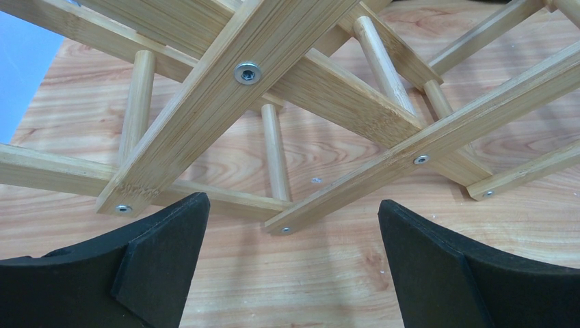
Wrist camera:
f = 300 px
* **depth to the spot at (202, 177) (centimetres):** 24.9
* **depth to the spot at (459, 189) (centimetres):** 23.1
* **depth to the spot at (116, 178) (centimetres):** 13.7
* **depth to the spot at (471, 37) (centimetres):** 23.8
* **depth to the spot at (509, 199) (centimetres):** 22.4
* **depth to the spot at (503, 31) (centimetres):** 22.8
